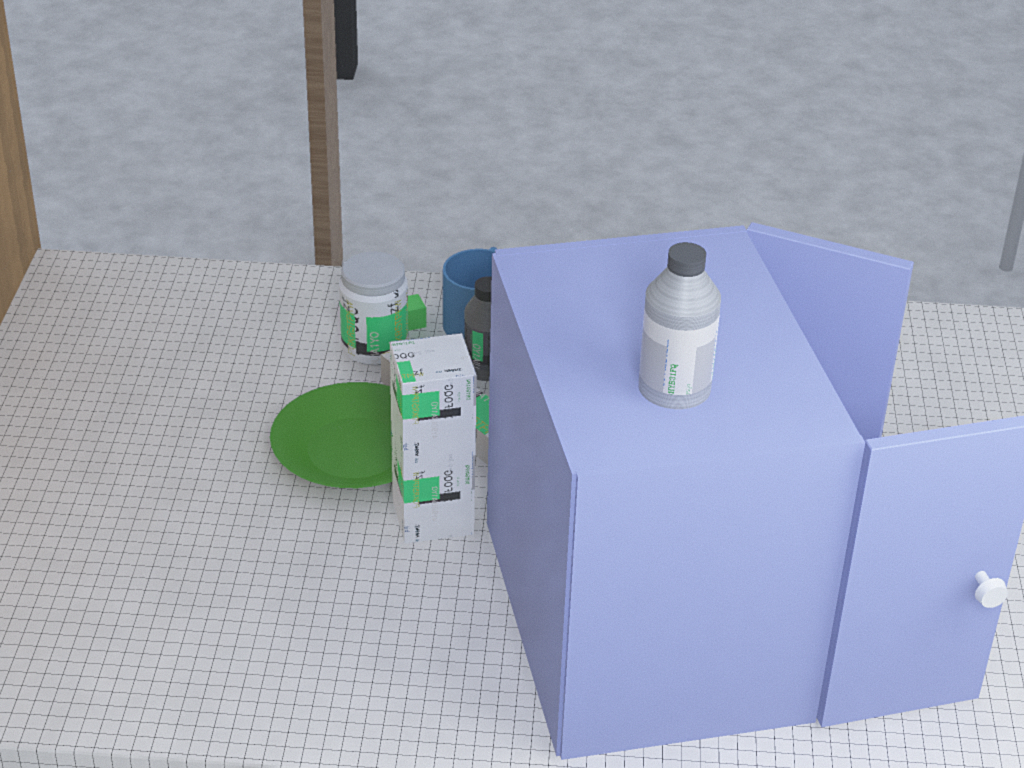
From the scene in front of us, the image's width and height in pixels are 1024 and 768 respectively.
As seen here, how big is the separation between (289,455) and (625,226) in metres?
2.03

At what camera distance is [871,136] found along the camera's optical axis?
422.2 centimetres

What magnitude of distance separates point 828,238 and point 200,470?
7.153 ft

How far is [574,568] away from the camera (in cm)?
153.7

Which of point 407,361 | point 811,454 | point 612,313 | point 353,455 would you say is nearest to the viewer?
point 811,454

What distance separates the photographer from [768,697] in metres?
1.69

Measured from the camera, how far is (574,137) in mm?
4188

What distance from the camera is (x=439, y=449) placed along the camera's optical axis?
1.83 metres

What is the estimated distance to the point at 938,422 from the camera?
2070mm

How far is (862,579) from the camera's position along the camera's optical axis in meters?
1.60

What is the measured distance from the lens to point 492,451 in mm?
1840

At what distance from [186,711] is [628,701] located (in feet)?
1.31

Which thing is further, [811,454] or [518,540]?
[518,540]

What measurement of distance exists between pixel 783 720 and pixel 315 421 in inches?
24.31

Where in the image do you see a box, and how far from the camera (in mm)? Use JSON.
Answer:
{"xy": [433, 437], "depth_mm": 1819}

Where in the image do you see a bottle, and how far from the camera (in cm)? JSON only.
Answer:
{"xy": [679, 331], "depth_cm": 150.0}

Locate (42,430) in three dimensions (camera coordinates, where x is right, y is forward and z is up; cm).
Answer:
(-50.0, 202.3, -5.0)

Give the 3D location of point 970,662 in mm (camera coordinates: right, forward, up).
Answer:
(413, 1709, -251)
